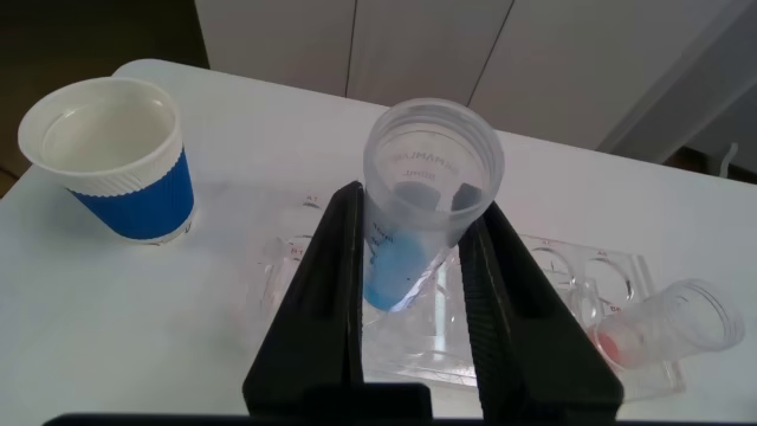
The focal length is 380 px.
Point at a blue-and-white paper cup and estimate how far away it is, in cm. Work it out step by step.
Position in the image: (98, 130)
Opposite edges: (81, 200), (168, 96)
Apparent size = √((168 − 81)² + (200 − 96)²) = 136 px
Real size ≈ 7.7 cm
Distance = focal length × real size / apparent size = 380 × 7.7 / 136 = 21.5 cm
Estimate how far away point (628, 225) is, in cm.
34.4
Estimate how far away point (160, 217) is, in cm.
24.6
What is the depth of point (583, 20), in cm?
84.1
